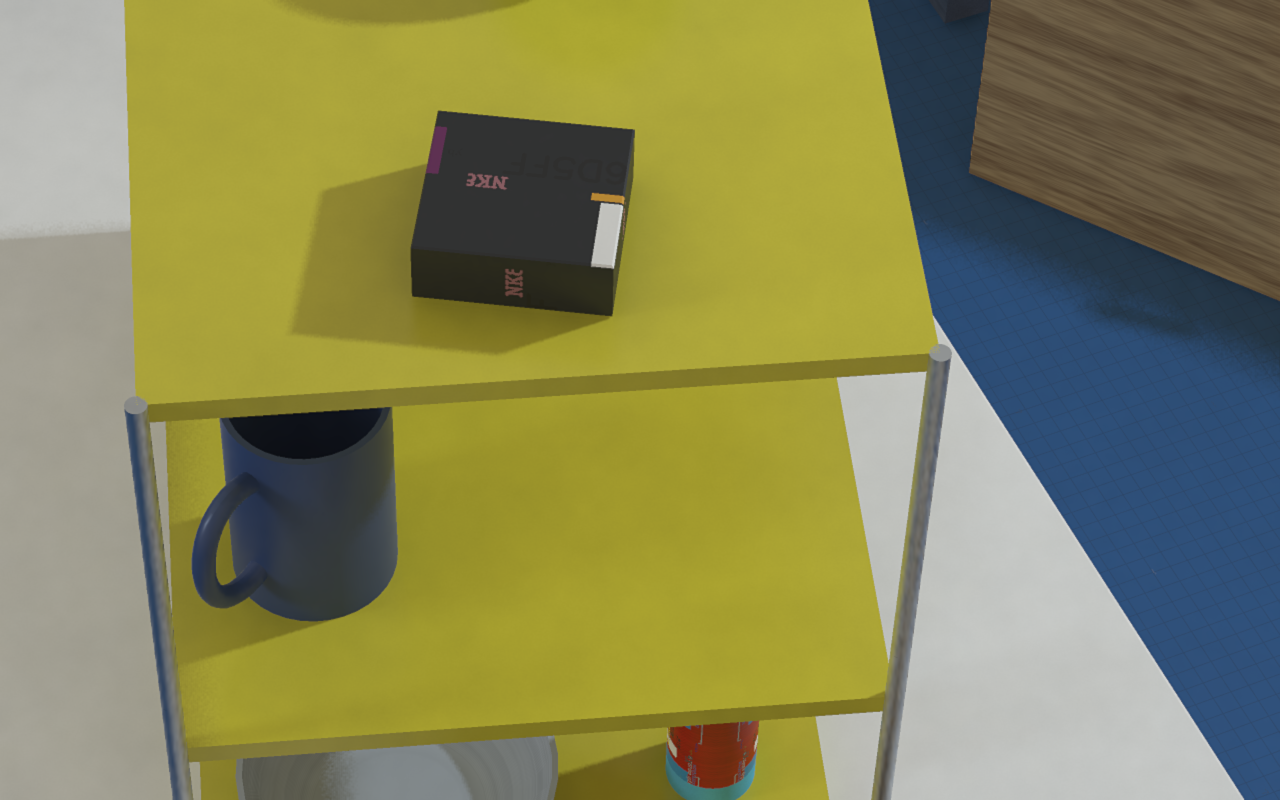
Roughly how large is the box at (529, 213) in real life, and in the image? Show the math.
Real size ≈ 7.8 cm
Endpoints: (420, 202), (625, 223)
Apparent size = sqrt((625 - 420)^2 + (223 - 202)^2) = 206 px
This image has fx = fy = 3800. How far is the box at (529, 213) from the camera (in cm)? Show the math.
Depth = focal length * real size / apparent size = 3800 * 7.8 / 206 = 143.9 cm
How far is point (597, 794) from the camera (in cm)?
185.0
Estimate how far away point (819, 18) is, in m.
1.56
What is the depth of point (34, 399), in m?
2.01
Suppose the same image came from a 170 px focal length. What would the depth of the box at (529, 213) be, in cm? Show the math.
Depth = focal length * real size / apparent size = 170 * 7.8 / 206 = 6.4 cm
